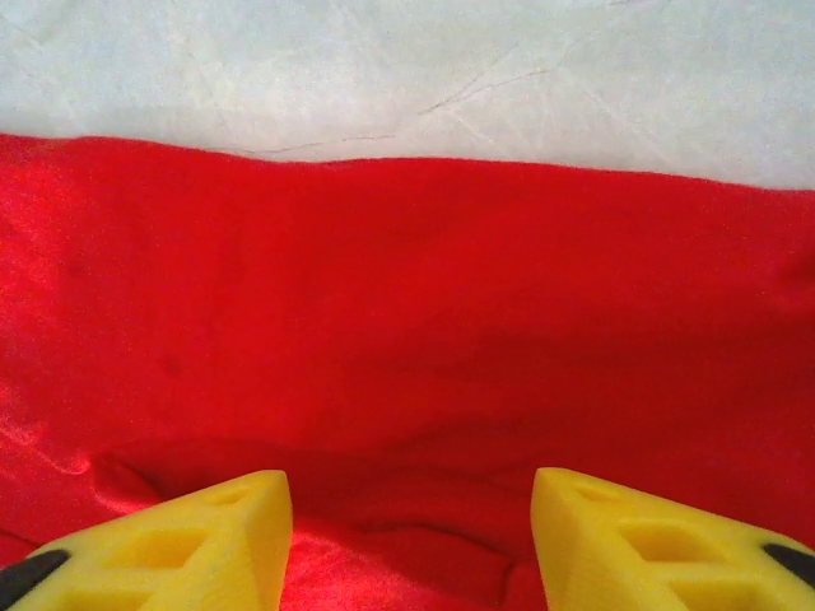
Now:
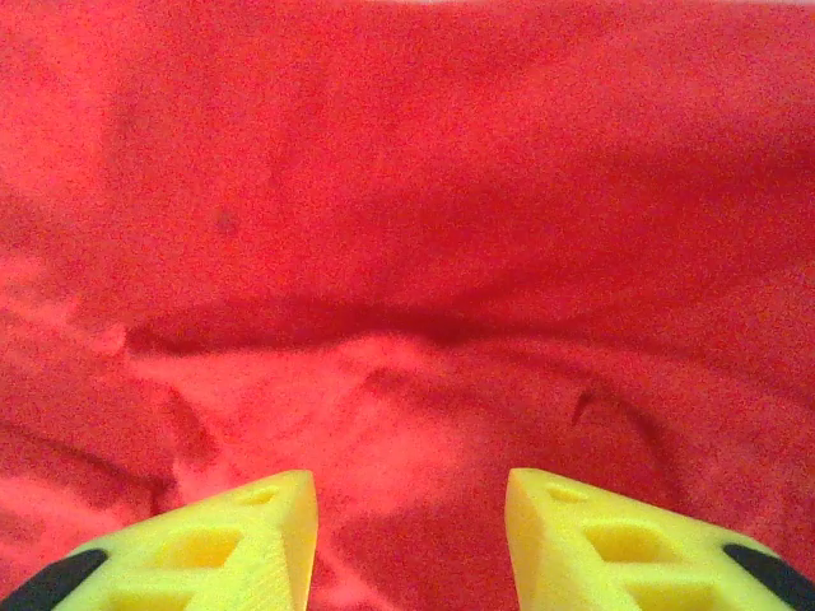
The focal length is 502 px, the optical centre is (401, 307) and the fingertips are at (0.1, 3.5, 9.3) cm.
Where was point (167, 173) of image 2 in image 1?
[112, 315]
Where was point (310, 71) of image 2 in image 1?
[235, 227]
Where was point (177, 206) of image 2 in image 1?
[124, 345]
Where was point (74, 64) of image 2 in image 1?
[21, 217]
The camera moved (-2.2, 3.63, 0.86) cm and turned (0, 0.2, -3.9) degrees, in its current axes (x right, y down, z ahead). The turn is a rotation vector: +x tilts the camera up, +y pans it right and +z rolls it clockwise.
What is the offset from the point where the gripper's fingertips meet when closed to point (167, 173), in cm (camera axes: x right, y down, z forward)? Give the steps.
Same point in image 1: (112, 315)
Lens distortion: small
With the camera's turn undone = (112, 315) rotated by (0, -0.2, 3.9) degrees = (110, 295)
Disparity in y = 295 − 173 = 122 px
Pixels from centre = 295 − 307 = -12 px
Depth = (focal length × move down − pixels from centre × move ahead) / disparity = (502 × 3.63 − (-12) × 0.86) / 122 = (1822.26 − (-10.32)) / 122 = 1832.58 / 122 = 15.0 cm
Right of the camera = (x − centre x) × depth / focal length = (167 − 401) × 15.0 / 502 = -7.0 cm
Down from the camera = (y − centre y) × depth / focal length = (173 − 307) × 15.0 / 502 = -4.0 cm
Offset = (right, down, depth) − fingertips = (-7.0, -4.0, 15.0) − (0.1, 3.5, 9.3) = (-7.1, -7.5, 5.7) cm
Would the fingertips close on that exact spot? no
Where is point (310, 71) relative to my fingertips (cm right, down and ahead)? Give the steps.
Same point in image 1: (235, 227)
Lens distortion: small
With the camera's turn undone = (235, 227) rotated by (0, -0.2, 3.9) degrees = (239, 216)
Disparity in y = 216 − 71 = 145 px
Pixels from centre = 216 − 307 = -91 px
Depth = (focal length × move down − pixels from centre × move ahead) / disparity = (502 × 3.63 − (-91) × 0.86) / 145 = (1822.26 − (-78.26)) / 145 = 1900.52 / 145 = 13.1 cm
Right of the camera = (x − centre x) × depth / focal length = (310 − 401) × 13.1 / 502 = -2.4 cm
Down from the camera = (y − centre y) × depth / focal length = (71 − 307) × 13.1 / 502 = -6.2 cm
Offset = (right, down, depth) − fingertips = (-2.4, -6.2, 13.1) − (0.1, 3.5, 9.3) = (-2.5, -9.7, 3.8) cm
Would the fingertips close on that exact spot? no
